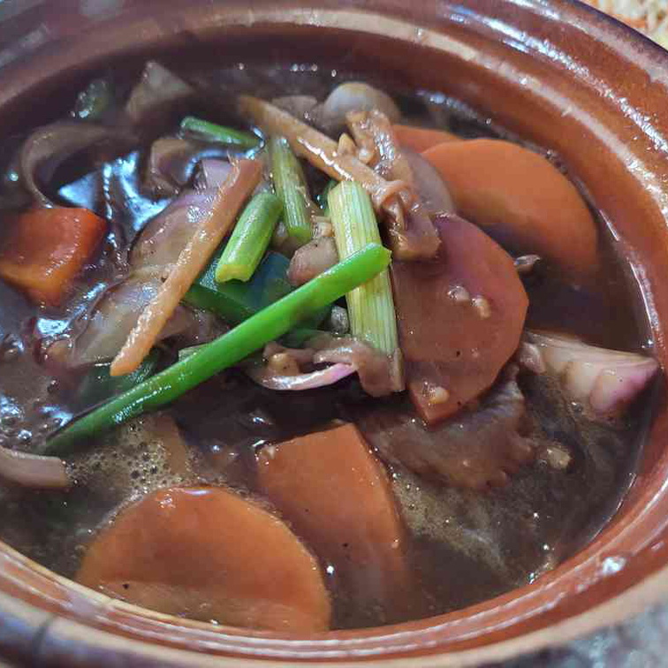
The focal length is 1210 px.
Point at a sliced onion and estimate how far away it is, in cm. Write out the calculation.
Pixel: (595, 371)
Opposite edges: (525, 339), (641, 389)
Span in pixels = √((641 - 525)² + (389 - 339)²) = 126 px
Physical span ≈ 2.1 cm
Distance from the camera = focal length · physical span / span in pixels = 1210 · 2.1 / 126 = 20.2 cm
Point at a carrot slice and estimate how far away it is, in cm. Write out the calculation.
Pixel: (208, 562)
Opposite edges: (96, 537), (327, 590)
Span in pixels = √((327 - 96)² + (590 - 537)²) = 237 px
Physical span ≈ 3.6 cm
Distance from the camera = focal length · physical span / span in pixels = 1210 · 3.6 / 237 = 18.4 cm
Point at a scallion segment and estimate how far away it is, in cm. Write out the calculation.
Pixel: (227, 348)
Opposite edges: (48, 452), (387, 252)
Span in pixels = √((387 - 48)² + (452 - 252)²) = 394 px
Physical span ≈ 6.4 cm
Distance from the camera = focal length · physical span / span in pixels = 1210 · 6.4 / 394 = 19.7 cm
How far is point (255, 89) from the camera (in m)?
0.25
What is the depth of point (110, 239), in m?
0.22
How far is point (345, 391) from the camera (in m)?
0.20
